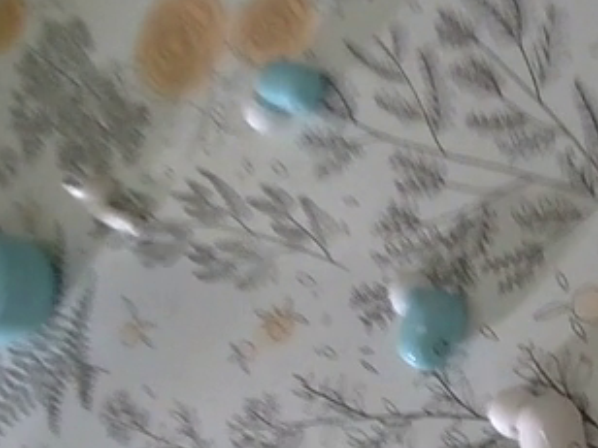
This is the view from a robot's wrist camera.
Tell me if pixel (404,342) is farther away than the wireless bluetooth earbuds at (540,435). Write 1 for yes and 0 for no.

1

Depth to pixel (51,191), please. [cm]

about 30.9 cm

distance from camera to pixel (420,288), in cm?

about 19.9 cm

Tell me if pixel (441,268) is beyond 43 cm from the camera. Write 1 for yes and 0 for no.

0

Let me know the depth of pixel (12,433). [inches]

about 11.8 in

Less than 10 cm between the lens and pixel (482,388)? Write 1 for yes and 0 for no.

0

